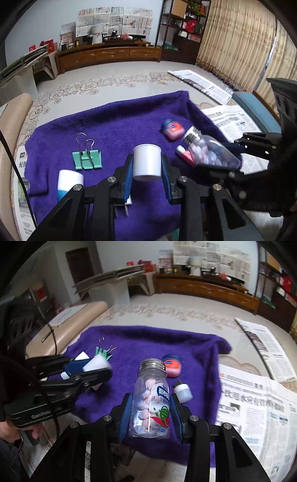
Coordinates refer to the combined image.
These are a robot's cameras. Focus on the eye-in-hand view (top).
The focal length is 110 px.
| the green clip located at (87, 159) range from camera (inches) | 5.6 |
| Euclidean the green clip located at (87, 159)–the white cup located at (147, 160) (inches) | 3.8 |
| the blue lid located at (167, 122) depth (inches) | 7.9 |
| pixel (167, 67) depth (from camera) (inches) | 68.5 |
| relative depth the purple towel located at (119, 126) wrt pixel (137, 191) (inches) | 2.7 |
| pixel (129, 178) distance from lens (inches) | 3.4 |
